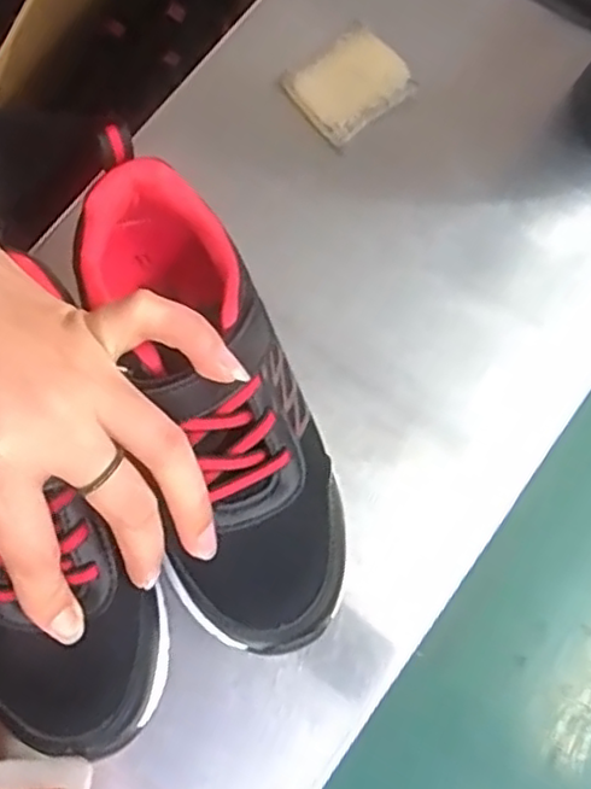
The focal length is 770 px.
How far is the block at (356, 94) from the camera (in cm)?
37.7
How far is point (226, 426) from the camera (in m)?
0.260
